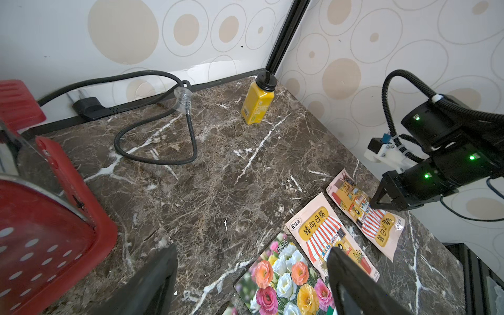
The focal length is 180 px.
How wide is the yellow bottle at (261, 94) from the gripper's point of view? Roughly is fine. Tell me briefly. It measures about 53 millimeters.
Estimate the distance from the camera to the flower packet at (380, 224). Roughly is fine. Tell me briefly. I'd say 399 millimeters.
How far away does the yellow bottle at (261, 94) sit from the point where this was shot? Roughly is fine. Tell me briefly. About 352 millimeters from the camera.
